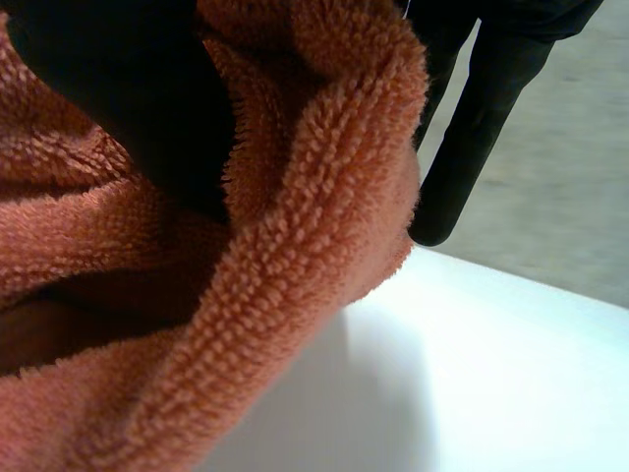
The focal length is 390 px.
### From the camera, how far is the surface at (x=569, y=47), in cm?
44.7 centimetres.

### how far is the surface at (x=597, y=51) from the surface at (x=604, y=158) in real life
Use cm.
12.4 centimetres.

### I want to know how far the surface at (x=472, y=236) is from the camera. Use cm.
51.7 centimetres.

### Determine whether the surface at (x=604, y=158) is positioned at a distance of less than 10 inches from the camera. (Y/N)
N.

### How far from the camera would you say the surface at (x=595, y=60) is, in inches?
17.5 inches.

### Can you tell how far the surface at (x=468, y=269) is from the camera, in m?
0.476 metres.

